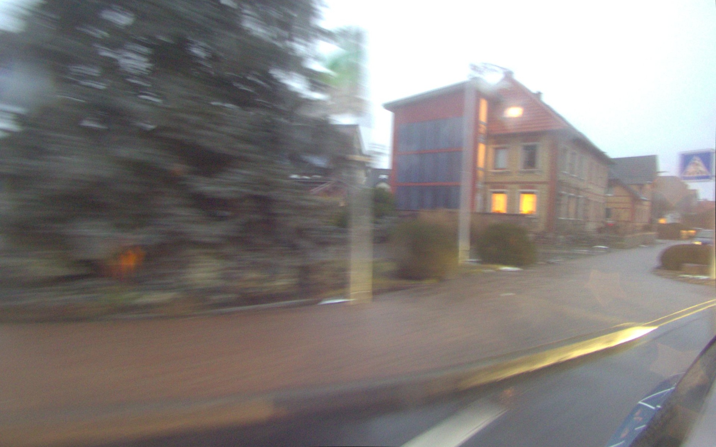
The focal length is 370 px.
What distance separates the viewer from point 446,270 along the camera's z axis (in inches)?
314

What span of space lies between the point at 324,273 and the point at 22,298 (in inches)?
191

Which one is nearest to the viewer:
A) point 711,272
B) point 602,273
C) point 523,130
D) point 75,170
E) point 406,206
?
point 75,170

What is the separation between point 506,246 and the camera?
35.8 feet

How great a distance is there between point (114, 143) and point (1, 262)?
2539 mm

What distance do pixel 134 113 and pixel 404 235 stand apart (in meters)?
5.63

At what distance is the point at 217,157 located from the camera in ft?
23.9

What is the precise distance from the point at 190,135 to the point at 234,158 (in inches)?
41.7

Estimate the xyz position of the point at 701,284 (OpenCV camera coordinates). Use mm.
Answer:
(8195, 1467, 8706)

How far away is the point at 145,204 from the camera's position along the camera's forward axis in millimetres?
6545

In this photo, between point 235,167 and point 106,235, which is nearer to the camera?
point 106,235

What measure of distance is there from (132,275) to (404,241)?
537 cm

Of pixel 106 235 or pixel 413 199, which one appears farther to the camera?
pixel 413 199

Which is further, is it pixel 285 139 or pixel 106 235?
pixel 285 139

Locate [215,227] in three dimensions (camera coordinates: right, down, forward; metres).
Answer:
(-2.54, 0.15, 6.83)

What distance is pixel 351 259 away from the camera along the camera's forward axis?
12.2m

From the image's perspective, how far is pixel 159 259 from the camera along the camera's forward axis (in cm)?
672

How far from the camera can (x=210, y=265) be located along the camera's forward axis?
6.72 meters

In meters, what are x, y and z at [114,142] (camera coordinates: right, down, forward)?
(-3.95, -1.23, 6.12)

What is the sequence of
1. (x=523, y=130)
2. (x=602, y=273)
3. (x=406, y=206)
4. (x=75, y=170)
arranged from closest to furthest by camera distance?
(x=75, y=170) < (x=602, y=273) < (x=523, y=130) < (x=406, y=206)

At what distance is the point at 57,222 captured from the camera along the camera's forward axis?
5.68 metres

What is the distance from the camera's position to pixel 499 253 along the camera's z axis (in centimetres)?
1095

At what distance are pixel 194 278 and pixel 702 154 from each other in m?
13.0
